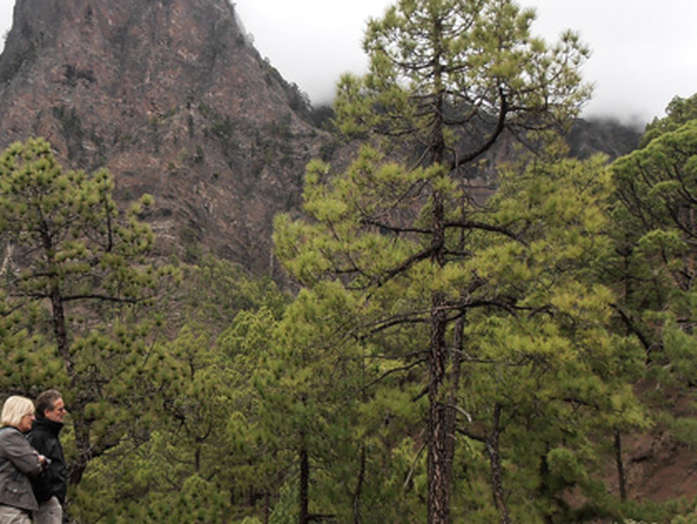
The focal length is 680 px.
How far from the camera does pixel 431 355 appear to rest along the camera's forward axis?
34.6 feet

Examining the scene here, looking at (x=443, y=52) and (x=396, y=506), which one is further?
(x=396, y=506)

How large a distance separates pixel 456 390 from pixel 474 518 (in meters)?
3.47

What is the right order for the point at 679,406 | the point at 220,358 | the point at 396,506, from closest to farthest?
the point at 396,506
the point at 220,358
the point at 679,406

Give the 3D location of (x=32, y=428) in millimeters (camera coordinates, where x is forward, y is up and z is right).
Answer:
(5349, -1352, -2569)

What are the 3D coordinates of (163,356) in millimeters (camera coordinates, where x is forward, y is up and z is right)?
(10831, -1540, -2995)

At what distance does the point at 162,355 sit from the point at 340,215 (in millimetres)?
3758

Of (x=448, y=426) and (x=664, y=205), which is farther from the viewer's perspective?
(x=664, y=205)

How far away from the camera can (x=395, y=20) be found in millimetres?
10427

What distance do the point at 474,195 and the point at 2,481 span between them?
8.59 meters

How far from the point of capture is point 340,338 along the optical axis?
10.0m

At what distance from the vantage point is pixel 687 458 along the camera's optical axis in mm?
24959

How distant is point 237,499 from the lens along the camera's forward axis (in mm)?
14798

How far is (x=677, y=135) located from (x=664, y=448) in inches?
473

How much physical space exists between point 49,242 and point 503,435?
9.52 m

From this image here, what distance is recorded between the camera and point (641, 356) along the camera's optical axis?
639 inches

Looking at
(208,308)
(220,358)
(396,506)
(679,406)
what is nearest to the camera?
(396,506)

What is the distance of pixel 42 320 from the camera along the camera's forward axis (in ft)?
34.9

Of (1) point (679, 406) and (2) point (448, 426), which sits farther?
(1) point (679, 406)

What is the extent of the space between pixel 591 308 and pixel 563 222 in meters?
1.35

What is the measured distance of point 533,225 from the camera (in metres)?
10.3

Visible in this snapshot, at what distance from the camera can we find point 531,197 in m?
10.3

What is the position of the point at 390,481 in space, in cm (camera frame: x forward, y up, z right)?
(1361, -443, 82)
